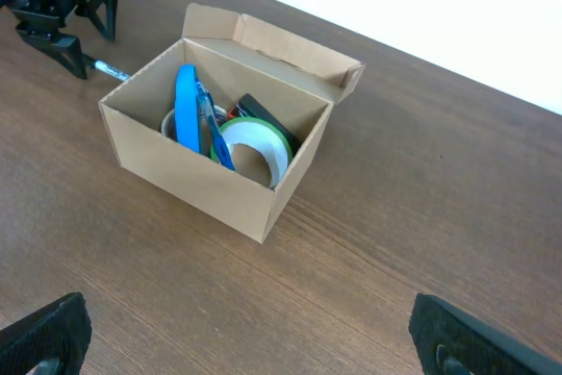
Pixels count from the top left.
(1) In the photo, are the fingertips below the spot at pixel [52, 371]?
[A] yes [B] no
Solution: B
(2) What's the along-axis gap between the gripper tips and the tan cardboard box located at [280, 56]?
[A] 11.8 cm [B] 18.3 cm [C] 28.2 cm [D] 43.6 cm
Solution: D
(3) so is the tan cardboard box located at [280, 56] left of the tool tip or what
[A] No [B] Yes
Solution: A
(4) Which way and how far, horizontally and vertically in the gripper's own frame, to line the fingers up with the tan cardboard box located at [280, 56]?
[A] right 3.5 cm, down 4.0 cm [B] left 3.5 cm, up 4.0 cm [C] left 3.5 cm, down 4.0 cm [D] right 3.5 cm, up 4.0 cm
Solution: D
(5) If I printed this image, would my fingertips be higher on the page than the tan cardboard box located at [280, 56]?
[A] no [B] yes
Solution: A
